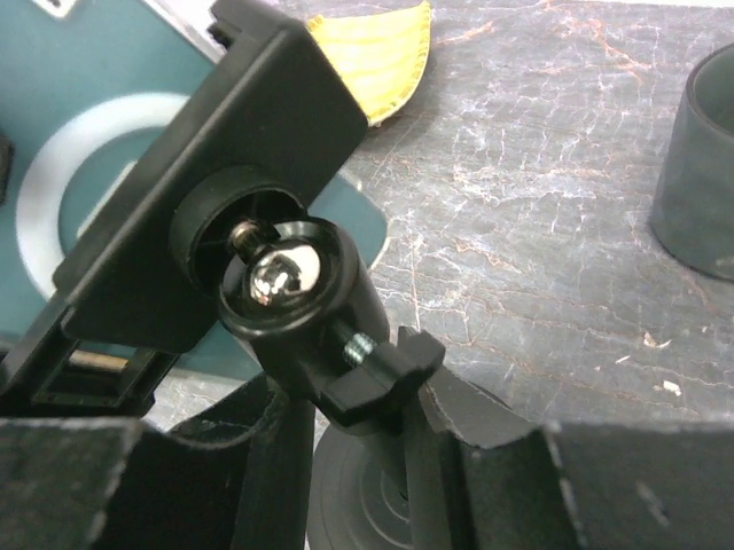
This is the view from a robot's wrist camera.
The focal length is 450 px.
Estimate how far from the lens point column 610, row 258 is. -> Point column 610, row 258 is at a depth of 0.259 meters.
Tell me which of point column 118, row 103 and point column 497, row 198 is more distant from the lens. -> For point column 118, row 103 versus point column 497, row 198, the deeper object is point column 497, row 198.
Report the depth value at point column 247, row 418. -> From the lens, point column 247, row 418 is about 0.077 meters away.
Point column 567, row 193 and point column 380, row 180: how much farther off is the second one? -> Seen from the camera, point column 380, row 180 lies further off than point column 567, row 193 by about 0.054 meters.
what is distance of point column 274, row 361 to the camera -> As far as I can tell, point column 274, row 361 is 0.078 meters from the camera.
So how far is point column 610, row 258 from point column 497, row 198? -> Taking depth into account, point column 610, row 258 and point column 497, row 198 are 0.083 meters apart.
